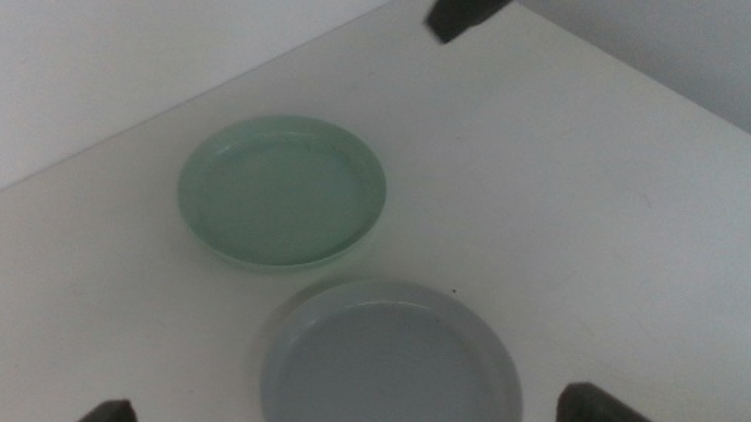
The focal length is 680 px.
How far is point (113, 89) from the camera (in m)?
0.647
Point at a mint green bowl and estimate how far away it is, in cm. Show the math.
Pixel: (283, 177)
Endpoints: (179, 192), (385, 192)
Size in the image = 385 - 179 = 206 px
Actual size ≈ 19.1 cm
Distance = focal length × actual size / size in the image = 680 × 19.1 / 206 = 63.0 cm
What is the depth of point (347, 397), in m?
0.515
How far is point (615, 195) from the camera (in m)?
0.664
